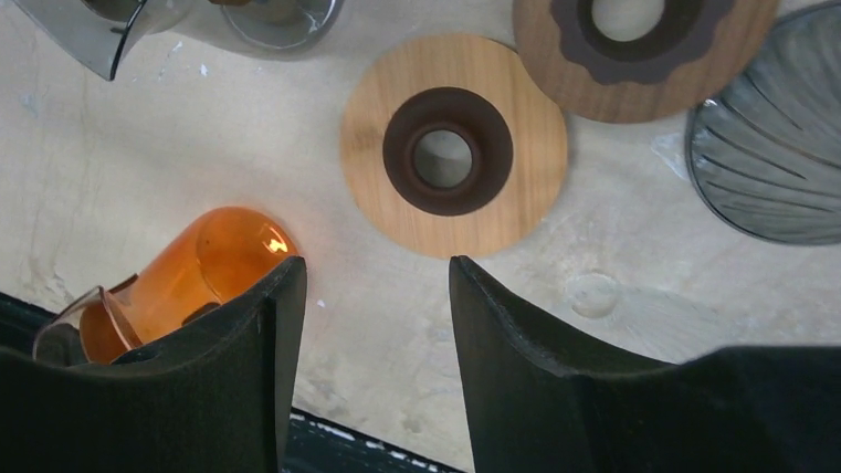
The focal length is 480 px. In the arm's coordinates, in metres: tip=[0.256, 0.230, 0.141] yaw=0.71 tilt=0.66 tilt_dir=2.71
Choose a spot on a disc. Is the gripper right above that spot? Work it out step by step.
Disc: at (449, 83)
Where the gripper would land: (448, 180)
Offset right in the image ≈ 0.000 m
Offset up in the image ≈ 0.050 m
Image right, in the arm's axes = (cos(yaw), sin(yaw)) = (cos(0.71), sin(0.71)) = (0.758, 0.652)
Image up, in the arm's axes = (-sin(yaw), cos(yaw)) = (-0.652, 0.758)
Move = offset right × image right + offset up × image up = 0.000 × (0.758, 0.652) + 0.050 × (-0.652, 0.758) = (-0.033, 0.038) m
Goal = tip + move = (0.256, 0.230) + (-0.033, 0.038) = (0.223, 0.268) m
Distance to move = √((-0.033)² + 0.038²) = 0.050 m
Lined up (within 0.02 m)? 0.050 ≥ 0.02, so no
